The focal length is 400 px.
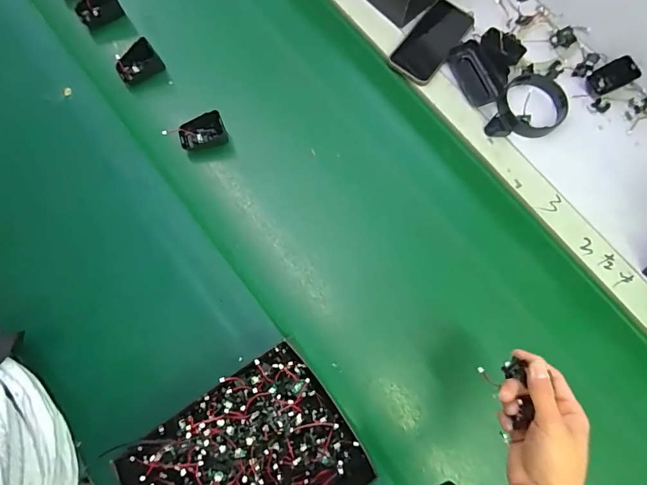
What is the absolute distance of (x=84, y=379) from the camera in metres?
0.54

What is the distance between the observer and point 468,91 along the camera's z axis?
0.64 meters

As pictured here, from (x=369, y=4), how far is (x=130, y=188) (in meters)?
0.48

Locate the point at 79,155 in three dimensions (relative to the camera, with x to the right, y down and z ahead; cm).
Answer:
(-38.1, -13.6, 62.5)

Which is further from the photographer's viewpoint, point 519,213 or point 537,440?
point 519,213

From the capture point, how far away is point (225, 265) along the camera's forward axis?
0.58 metres

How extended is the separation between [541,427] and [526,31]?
624mm

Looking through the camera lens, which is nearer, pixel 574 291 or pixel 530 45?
pixel 574 291

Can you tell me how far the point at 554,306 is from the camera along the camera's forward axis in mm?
579

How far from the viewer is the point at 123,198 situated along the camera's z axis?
600 millimetres

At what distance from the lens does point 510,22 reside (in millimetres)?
672

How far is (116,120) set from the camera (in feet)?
2.09

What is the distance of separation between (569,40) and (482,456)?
26.20 inches

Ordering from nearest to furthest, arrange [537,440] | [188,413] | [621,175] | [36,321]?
[537,440] < [188,413] < [36,321] < [621,175]

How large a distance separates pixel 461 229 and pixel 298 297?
270 mm

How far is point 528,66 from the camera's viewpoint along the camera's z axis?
0.65m

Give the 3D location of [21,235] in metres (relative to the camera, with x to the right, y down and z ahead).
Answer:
(-0.461, -0.011, 0.611)

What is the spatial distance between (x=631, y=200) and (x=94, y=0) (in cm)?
90.4

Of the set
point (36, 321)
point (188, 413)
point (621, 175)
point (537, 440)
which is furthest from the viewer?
point (621, 175)

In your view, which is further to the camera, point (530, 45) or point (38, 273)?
point (530, 45)

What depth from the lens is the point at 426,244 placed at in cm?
62.2

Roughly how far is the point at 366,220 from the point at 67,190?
464mm

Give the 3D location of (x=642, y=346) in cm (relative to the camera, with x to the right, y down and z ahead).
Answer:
(44.0, 14.3, 55.2)
